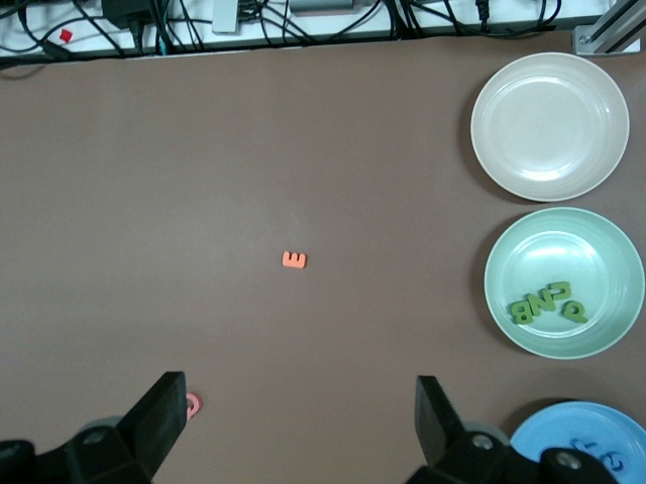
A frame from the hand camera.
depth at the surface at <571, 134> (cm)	53
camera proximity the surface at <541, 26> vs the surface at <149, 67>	surface at <541, 26>
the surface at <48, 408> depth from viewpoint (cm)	61
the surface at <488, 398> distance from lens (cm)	54
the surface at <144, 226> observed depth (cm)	60
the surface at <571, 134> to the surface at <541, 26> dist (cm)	15
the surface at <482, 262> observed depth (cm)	54
